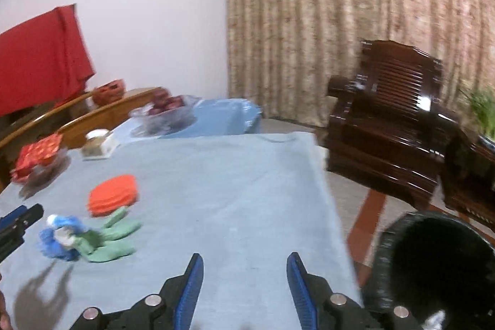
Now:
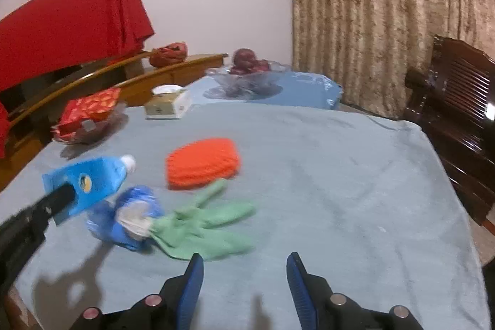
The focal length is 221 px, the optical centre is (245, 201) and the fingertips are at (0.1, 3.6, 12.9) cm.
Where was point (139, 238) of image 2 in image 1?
[68, 250]
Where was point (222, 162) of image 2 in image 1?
[124, 193]
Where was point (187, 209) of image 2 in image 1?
[97, 229]
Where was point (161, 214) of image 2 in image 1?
[81, 233]
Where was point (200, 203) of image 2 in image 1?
[108, 224]
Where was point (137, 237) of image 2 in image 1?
[67, 249]
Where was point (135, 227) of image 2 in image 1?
[64, 242]
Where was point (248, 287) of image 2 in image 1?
[128, 277]
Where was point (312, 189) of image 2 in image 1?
[186, 205]
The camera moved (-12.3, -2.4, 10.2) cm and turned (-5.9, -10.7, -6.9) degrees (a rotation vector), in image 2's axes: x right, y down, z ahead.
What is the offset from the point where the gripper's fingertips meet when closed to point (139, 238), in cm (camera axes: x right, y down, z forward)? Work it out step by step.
Match in image 1: (68, 250)
Lens distortion: too large to triangulate
Depth ≈ 22.3 cm
Right of the camera ≈ -11.8 cm
Down from the camera ≈ 4.1 cm
From the fingertips = (right, down, depth) − fingertips = (-11.8, 4.1, 22.3) − (0.1, 3.6, 12.9) = (-11.9, 0.5, 9.4) cm
Is that point where the fingertips would close? no
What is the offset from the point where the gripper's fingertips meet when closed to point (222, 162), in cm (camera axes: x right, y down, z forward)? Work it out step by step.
Match in image 1: (124, 193)
Lens distortion: too large to triangulate
Depth ≈ 31.2 cm
Right of the camera = (x − centre x) × depth ÷ focal length = (222 − 245) × 31.2 ÷ 221 = -3.2 cm
Down from the camera = (y − centre y) × depth ÷ focal length = (162 − 201) × 31.2 ÷ 221 = -5.5 cm
From the fingertips = (right, down, depth) − fingertips = (-3.2, -5.5, 31.2) − (0.1, 3.6, 12.9) = (-3.3, -9.1, 18.3) cm
Is that point where the fingertips would close? no
